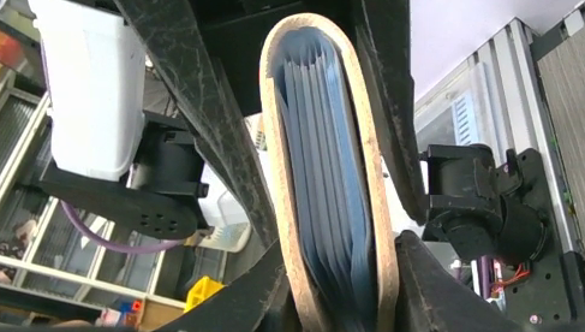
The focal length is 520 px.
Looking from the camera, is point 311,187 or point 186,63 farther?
point 186,63

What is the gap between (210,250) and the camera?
398.3 cm

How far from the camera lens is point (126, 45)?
12.99 inches

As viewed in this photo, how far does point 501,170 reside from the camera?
55.6 cm

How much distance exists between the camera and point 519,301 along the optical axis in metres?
0.475

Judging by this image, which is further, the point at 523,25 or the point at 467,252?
the point at 523,25

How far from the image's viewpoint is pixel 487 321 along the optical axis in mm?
75

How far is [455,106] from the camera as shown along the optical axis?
2.299ft

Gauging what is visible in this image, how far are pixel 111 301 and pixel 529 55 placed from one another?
3.571 m

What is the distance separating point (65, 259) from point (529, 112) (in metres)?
3.620

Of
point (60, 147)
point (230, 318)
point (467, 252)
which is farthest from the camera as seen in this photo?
point (467, 252)

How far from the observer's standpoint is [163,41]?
0.166 meters

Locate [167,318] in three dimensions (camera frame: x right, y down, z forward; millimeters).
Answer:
(-825, 1027, 3624)

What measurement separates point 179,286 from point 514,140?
365.4 centimetres

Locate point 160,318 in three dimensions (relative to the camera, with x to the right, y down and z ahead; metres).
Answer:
(-0.866, 1.018, 3.596)

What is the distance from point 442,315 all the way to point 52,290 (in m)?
3.914

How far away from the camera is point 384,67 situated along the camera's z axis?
170mm

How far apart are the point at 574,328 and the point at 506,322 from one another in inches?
1.86

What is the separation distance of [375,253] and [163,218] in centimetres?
37.1

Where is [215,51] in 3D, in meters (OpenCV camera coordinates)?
(-0.026, -0.040, 0.186)

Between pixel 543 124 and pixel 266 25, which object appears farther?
pixel 543 124

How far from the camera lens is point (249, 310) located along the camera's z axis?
0.085 m

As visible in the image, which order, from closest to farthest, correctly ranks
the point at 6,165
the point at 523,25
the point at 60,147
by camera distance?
the point at 60,147
the point at 523,25
the point at 6,165
